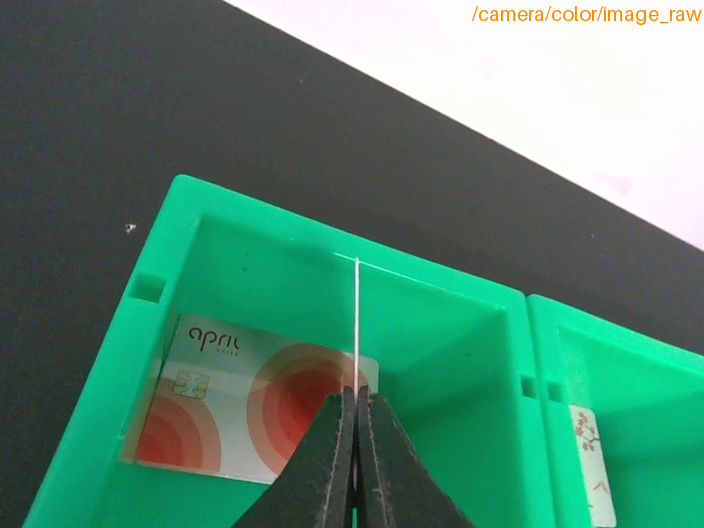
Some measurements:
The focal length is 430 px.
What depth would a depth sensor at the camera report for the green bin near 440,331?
around 16.0 cm
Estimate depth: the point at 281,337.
around 17.8 cm
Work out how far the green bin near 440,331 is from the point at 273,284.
around 6.4 cm
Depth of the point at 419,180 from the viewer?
around 28.4 cm
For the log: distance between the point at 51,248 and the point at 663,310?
around 40.0 cm
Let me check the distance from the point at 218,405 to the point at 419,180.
around 19.1 cm
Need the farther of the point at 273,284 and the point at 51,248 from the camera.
the point at 51,248
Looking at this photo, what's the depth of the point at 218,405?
around 15.6 cm
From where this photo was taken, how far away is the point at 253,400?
around 16.2 cm
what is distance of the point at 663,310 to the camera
around 33.3 cm
